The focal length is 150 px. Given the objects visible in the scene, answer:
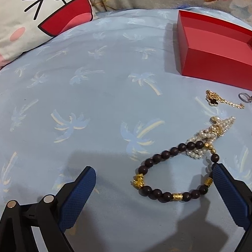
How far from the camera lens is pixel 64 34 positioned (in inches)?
12.94

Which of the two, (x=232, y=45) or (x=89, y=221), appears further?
(x=232, y=45)

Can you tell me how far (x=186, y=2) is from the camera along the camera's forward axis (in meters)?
0.352

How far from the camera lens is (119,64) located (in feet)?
0.742

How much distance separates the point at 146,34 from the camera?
307 millimetres

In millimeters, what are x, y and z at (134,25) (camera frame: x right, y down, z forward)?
(11, -252, 327)

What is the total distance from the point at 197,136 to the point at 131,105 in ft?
0.260

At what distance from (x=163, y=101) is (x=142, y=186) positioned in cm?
10.3

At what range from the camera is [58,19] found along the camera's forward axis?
0.299 metres

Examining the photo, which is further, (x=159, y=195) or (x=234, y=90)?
(x=234, y=90)

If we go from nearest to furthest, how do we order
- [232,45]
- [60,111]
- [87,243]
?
[87,243], [60,111], [232,45]

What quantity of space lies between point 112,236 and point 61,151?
8.7 centimetres

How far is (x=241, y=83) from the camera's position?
0.182m

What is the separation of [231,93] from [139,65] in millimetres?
148

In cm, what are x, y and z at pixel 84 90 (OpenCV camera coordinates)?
(-5.4, -4.5, 18.9)

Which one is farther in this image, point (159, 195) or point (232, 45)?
point (232, 45)

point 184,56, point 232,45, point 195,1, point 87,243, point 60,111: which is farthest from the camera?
point 195,1

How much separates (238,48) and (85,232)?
453mm

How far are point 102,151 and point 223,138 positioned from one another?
0.123 meters

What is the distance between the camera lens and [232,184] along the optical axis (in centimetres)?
7.1

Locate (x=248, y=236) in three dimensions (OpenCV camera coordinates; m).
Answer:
(0.046, 0.046, 0.034)

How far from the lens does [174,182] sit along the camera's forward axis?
11.4 centimetres

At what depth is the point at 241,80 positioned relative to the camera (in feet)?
0.586
